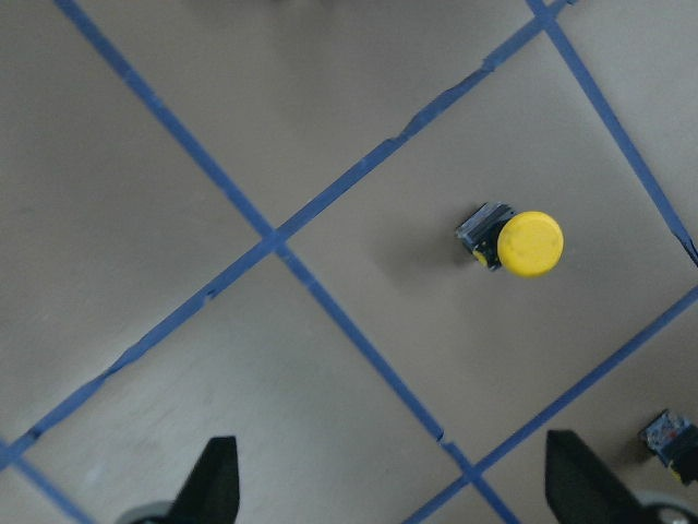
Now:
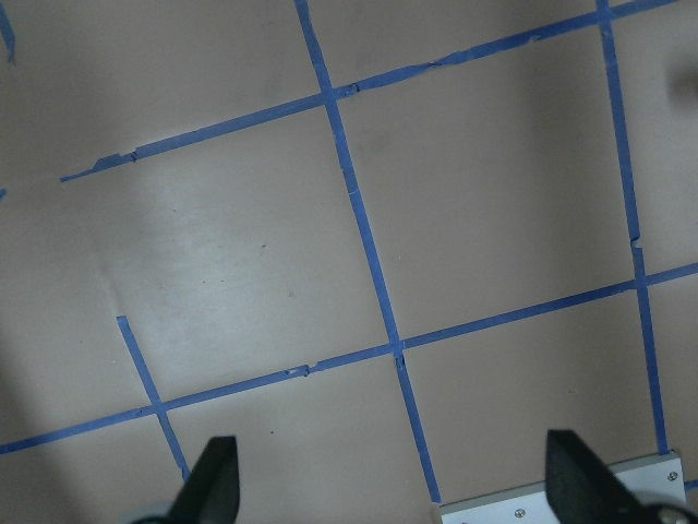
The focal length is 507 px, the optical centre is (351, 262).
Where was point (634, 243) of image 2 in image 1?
[442, 441]
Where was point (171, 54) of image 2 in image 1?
out of view
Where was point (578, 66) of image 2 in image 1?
[274, 301]
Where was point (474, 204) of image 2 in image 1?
[239, 487]
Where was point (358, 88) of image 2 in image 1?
[35, 434]
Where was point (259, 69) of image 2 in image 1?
out of view
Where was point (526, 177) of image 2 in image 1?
[281, 435]
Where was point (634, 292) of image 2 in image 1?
[470, 486]
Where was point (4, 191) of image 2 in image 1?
out of view
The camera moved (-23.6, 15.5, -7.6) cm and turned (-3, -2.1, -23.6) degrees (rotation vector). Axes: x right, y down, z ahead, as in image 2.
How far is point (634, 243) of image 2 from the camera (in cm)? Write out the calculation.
In image 1: (442, 441)
Lens distortion: small
With the camera's turn undone = (442, 441) rotated by (3, 2.1, 23.6) degrees = (386, 438)
Parallax in x = 386 - 634 = -248 px
Pixels from centre = 386 - 351 = 35 px
Depth = (focal length * move right - pixels from centre * move ahead) / parallax = (507 * (-23.6) - 35 * (-7.6)) / (-248) = (-11965.2 - (-266)) / (-248) = -11699.2 / (-248) = 47.2 cm
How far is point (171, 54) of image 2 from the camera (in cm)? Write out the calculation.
In image 1: out of view, so can't triangulate
Estimated depth: about 42.7 cm
